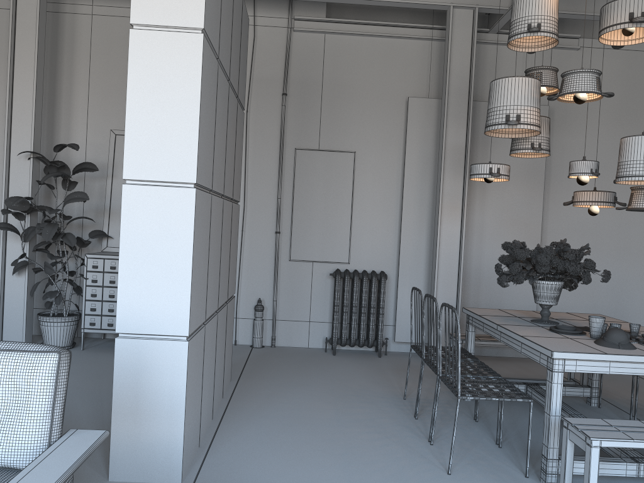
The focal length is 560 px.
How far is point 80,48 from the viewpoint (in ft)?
21.3

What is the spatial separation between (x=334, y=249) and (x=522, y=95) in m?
3.08

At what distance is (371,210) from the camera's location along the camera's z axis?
21.8 ft

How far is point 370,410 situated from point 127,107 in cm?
289

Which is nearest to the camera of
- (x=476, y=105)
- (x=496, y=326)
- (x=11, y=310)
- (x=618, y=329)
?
(x=618, y=329)

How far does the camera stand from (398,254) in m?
6.66

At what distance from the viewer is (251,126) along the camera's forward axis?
21.6ft

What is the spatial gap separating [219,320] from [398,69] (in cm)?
400

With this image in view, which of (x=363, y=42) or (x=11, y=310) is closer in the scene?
(x=11, y=310)

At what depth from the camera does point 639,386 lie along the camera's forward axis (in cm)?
565

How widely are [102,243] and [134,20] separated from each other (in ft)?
12.9

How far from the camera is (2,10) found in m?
6.44

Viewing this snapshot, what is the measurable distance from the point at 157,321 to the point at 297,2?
15.9 ft

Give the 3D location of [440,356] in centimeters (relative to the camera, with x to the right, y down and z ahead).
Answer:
(80, 77, 374)

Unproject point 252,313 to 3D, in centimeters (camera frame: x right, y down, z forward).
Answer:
(-82, 85, 661)

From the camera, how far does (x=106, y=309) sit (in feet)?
19.3

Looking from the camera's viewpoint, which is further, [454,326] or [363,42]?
[363,42]

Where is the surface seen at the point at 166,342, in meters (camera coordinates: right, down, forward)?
(-0.83, 0.54, 2.99)

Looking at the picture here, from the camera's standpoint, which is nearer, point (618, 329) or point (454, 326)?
point (618, 329)

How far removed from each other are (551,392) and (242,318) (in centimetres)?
410

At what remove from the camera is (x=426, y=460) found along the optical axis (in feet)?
11.5

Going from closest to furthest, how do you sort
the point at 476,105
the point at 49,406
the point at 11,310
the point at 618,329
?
the point at 49,406, the point at 618,329, the point at 11,310, the point at 476,105

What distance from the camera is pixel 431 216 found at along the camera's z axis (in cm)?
649
